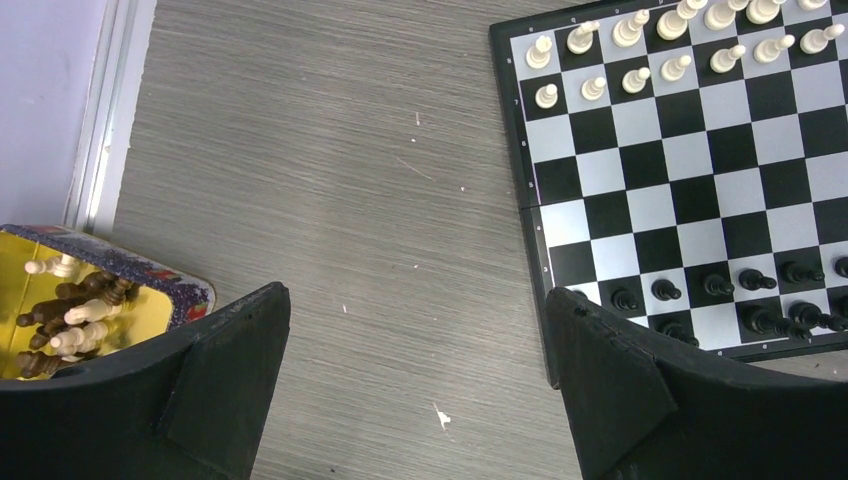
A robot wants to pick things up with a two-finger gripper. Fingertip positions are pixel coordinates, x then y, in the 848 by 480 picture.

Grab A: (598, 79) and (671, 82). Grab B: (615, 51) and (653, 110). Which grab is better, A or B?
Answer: B

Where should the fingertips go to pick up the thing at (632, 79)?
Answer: [[616, 90], [654, 70]]

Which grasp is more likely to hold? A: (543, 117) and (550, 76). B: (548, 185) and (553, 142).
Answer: A

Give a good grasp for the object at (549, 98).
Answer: [[544, 118], [550, 76]]

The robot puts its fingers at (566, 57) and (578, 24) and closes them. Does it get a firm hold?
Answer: Yes

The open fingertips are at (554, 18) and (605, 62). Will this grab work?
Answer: Yes

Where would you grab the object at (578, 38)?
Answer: [[573, 62], [585, 22]]

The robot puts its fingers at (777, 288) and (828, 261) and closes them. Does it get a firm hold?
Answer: Yes

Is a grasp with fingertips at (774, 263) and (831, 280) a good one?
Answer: Yes

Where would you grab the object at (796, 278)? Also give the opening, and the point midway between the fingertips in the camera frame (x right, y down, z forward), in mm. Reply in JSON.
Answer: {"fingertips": [[793, 255], [808, 294]], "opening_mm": 30, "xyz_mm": [269, 23, 304]}

